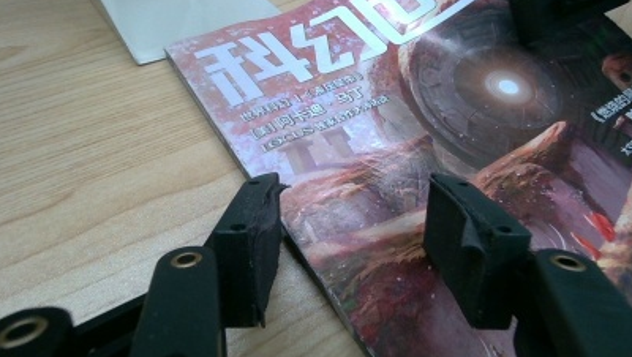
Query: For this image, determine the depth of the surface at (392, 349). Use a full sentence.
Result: The surface at (392, 349) has a depth from the camera of 9.1cm.
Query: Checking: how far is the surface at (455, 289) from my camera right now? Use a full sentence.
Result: The z-distance from the camera to the surface at (455, 289) is 7.9cm.
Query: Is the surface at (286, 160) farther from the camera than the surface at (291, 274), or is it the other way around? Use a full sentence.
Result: From the camera's viewpoint, the farther of the surface at (286, 160) and the surface at (291, 274) is the surface at (286, 160).
